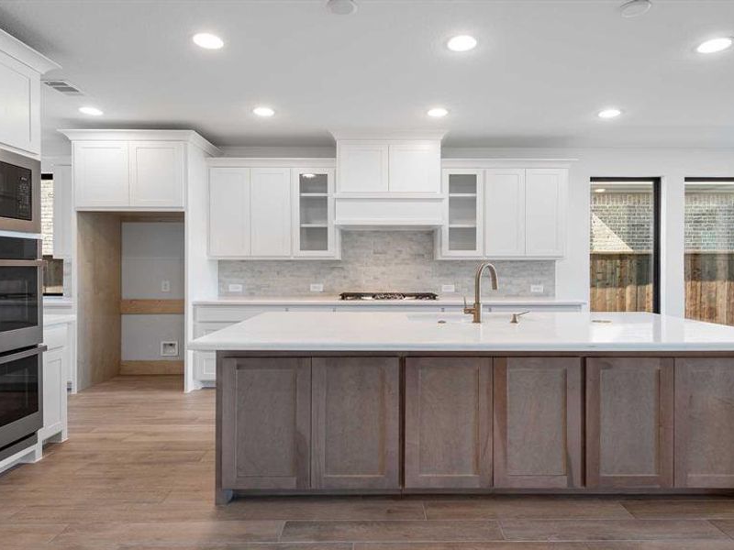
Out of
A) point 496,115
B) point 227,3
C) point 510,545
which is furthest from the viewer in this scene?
point 496,115

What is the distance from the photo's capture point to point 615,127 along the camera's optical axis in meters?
4.73

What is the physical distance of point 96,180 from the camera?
186 inches

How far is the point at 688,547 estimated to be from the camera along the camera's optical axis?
2.02 metres

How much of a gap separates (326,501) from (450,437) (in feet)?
2.13

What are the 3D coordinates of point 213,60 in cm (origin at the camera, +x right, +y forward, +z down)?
(-94, 326, -131)

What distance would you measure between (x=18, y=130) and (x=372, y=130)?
9.17 ft

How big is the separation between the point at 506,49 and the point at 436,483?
2.39m

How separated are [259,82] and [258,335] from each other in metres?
2.08

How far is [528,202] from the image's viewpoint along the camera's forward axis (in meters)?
5.11

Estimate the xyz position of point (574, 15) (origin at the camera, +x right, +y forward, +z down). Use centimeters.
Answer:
(104, 261, -130)

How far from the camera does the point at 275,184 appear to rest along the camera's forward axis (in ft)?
16.8

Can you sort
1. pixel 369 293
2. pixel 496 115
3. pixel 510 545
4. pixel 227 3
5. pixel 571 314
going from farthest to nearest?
pixel 369 293 → pixel 496 115 → pixel 571 314 → pixel 227 3 → pixel 510 545

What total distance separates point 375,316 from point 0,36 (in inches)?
93.5

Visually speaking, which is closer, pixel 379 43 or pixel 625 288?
pixel 379 43

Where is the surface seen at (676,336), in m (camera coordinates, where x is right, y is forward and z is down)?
(1.36, 2.28, 0.27)

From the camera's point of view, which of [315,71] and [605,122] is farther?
[605,122]

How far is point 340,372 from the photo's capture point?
2.39 metres

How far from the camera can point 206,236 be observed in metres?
5.18

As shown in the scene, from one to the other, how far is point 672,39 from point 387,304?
2.92 m

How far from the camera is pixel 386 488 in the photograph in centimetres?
239

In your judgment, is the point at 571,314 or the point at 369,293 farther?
the point at 369,293

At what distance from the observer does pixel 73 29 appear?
2874mm
